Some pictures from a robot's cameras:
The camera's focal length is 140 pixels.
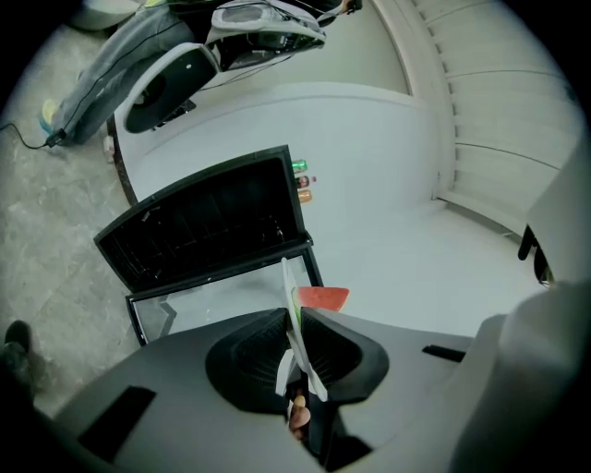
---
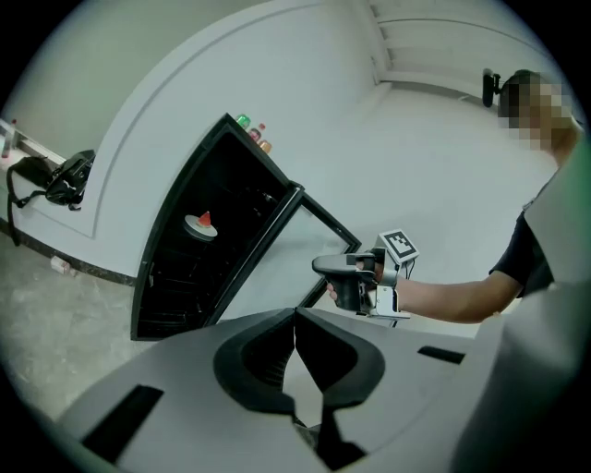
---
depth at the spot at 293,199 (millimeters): 537
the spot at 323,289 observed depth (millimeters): 648
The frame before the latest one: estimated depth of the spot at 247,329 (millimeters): 63
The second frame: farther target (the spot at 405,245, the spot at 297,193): spot at 297,193
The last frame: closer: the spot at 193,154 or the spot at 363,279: spot at 363,279
